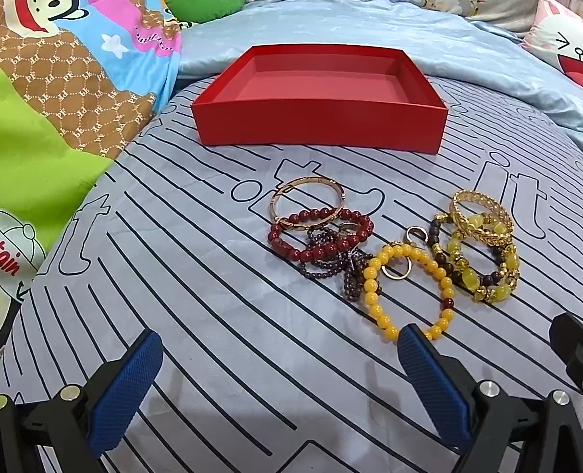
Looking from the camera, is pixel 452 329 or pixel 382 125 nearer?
pixel 452 329

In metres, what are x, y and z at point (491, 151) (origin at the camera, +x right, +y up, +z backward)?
(0.219, 0.093, -0.260)

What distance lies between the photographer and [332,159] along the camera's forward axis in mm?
256

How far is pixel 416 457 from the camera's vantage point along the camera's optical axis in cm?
10.6

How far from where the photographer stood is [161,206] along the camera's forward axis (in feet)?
0.759

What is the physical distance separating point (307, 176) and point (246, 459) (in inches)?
8.20

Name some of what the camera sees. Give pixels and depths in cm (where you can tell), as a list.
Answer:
- gold chain bracelet [480,220]
- empty red tray [321,124]: 25.5 cm
- yellow-and-black bead bracelet [482,272]
- yellow bead bracelet [410,292]
- thin gold bangle [307,200]

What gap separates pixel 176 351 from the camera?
0.151 meters

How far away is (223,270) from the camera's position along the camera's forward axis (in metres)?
0.187

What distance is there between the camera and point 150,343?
99 mm

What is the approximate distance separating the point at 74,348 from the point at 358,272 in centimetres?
19.3

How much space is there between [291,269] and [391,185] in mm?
112

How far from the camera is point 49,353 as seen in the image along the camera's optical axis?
0.471 feet

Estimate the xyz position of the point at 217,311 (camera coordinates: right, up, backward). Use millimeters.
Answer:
(-44, -45, -168)

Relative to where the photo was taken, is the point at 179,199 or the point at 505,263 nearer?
the point at 505,263

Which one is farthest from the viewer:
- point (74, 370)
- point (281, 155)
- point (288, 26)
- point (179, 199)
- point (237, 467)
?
point (288, 26)

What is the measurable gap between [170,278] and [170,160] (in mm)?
146

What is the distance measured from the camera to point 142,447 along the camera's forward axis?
112 millimetres
